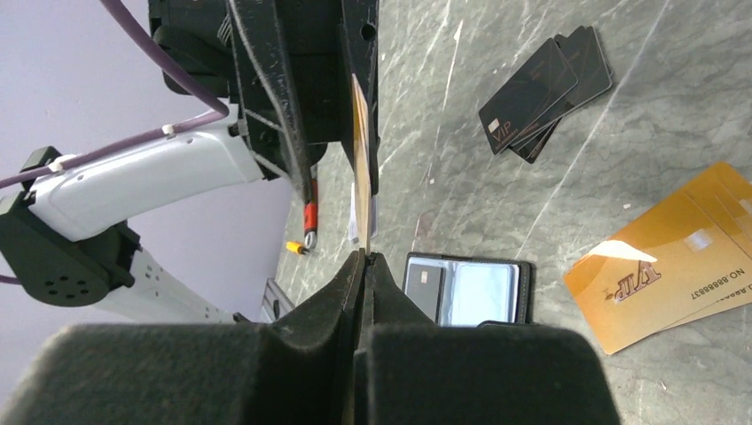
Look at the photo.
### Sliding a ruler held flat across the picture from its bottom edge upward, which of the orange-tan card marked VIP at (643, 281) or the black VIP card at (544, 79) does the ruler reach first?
The orange-tan card marked VIP.

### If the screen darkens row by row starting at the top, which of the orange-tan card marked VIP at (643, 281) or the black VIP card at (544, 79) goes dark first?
The black VIP card.

